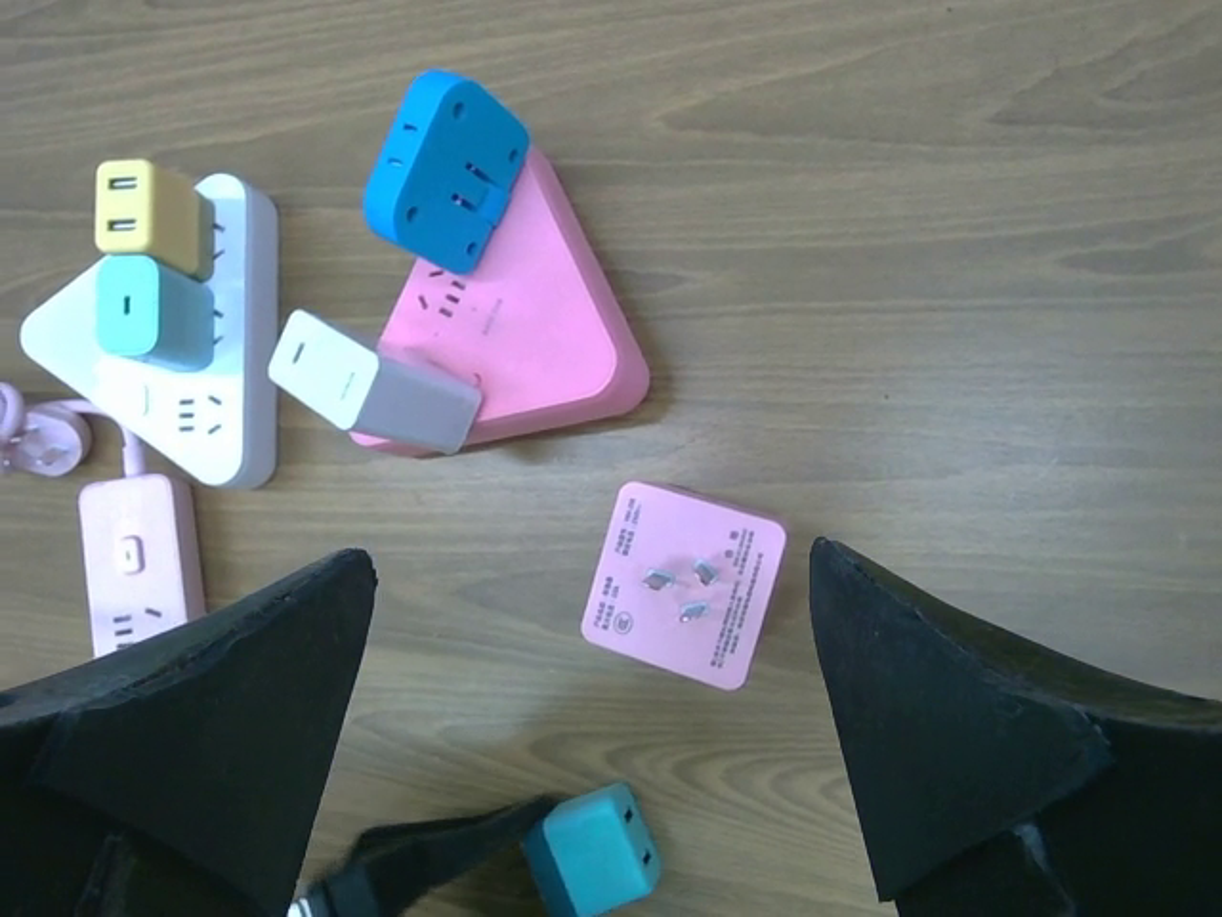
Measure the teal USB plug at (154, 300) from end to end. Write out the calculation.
Actual size ≈ 4.4 cm
Edge pixels: (154, 258), (154, 363)
Apparent size = 363 − 258 = 105 px
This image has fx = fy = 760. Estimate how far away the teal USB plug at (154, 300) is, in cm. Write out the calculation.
Depth = focal length × actual size ÷ apparent size = 760 × 4.4 ÷ 105 = 31.8 cm
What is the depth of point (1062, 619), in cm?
27.8
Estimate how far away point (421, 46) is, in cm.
36.6
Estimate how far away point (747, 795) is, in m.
0.306
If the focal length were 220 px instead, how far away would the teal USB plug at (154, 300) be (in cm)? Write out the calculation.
Depth = focal length × actual size ÷ apparent size = 220 × 4.4 ÷ 105 = 9.2 cm
